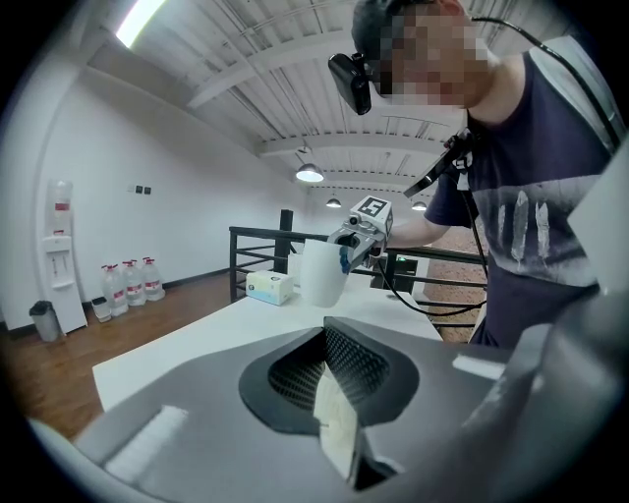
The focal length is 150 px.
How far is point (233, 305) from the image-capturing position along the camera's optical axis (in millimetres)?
380

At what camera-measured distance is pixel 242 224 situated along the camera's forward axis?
2.472 meters

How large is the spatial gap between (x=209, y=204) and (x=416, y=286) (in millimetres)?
4864

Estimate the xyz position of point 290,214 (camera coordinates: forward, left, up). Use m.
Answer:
(2.010, 0.374, 0.481)

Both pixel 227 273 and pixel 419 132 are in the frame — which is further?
pixel 227 273

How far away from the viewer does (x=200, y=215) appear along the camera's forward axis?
5.761 feet

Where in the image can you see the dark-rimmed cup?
(321, 273)

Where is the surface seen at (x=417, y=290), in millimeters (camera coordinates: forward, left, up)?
(3546, -2714, -1120)

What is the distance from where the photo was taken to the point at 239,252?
1.221 meters

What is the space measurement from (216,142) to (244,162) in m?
0.591

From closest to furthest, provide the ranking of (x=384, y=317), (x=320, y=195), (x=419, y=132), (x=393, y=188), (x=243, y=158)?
(x=384, y=317) < (x=419, y=132) < (x=243, y=158) < (x=393, y=188) < (x=320, y=195)

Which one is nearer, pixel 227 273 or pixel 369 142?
pixel 369 142

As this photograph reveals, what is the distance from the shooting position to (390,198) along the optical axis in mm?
3828

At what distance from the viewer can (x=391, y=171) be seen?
294.9 centimetres

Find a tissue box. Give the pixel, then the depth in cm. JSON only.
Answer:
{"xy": [269, 288], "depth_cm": 42.9}

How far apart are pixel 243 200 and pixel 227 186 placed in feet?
1.311

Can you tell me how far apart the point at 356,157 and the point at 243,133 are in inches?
83.72

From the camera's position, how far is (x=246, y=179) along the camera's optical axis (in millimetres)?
2339

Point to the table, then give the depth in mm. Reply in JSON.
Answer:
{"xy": [196, 344], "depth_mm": 207}

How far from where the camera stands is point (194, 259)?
175.1 cm
